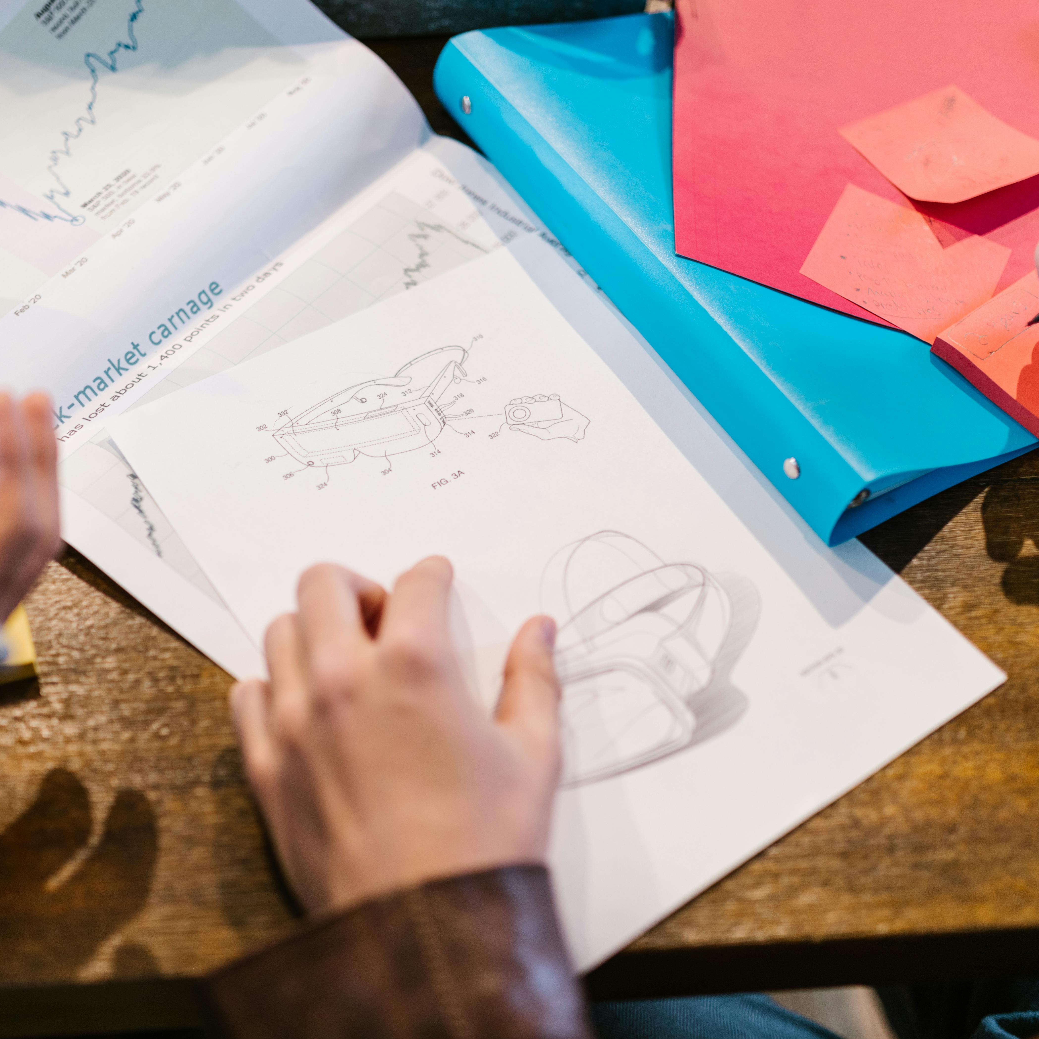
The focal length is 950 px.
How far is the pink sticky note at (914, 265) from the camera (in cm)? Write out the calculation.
Opposite edges: (831, 212), (990, 298)
Real size ≈ 10.8 cm
Size in pixels = √((990 - 831)² + (298 - 212)²) = 181 px
Distance = focal length · real size / size in pixels = 950 · 10.8 / 181 = 56.7 cm
